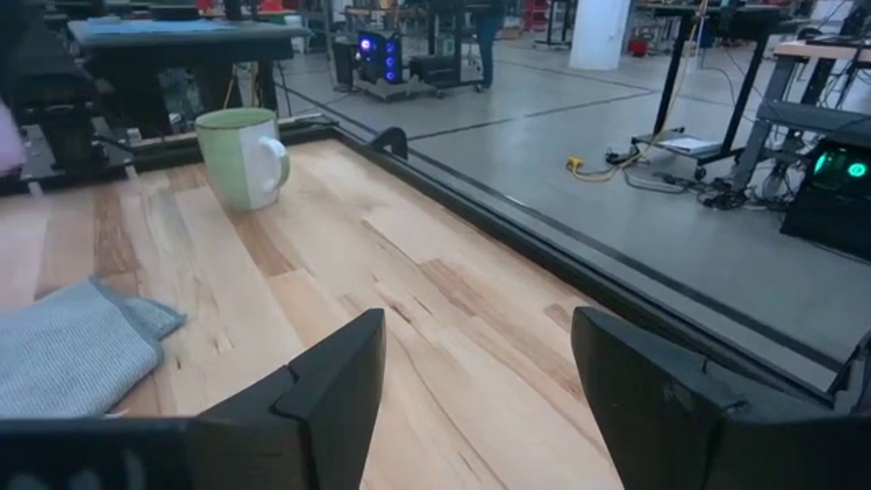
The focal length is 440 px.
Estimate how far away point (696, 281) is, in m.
1.904
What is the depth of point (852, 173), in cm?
200.8
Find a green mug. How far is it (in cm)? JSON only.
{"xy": [247, 157], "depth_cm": 48.7}
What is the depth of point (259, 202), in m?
0.530
